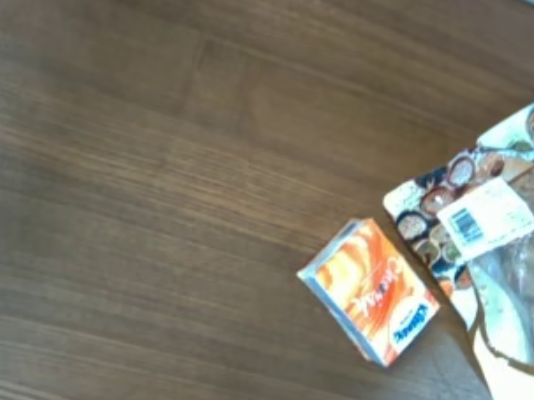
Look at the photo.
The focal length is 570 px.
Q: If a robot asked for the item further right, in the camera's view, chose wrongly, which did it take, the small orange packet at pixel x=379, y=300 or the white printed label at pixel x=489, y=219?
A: The small orange packet
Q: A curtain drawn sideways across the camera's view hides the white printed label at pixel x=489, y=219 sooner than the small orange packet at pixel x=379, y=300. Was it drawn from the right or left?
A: Right
